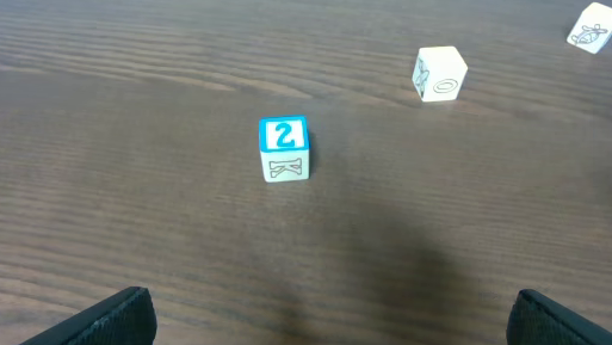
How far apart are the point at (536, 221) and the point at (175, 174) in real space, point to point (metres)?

0.236m

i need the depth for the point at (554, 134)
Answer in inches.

11.1in

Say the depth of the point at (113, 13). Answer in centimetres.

38.5cm

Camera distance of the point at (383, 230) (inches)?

9.2in

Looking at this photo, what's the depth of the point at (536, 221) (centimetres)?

23.7cm

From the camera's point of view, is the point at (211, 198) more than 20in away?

no

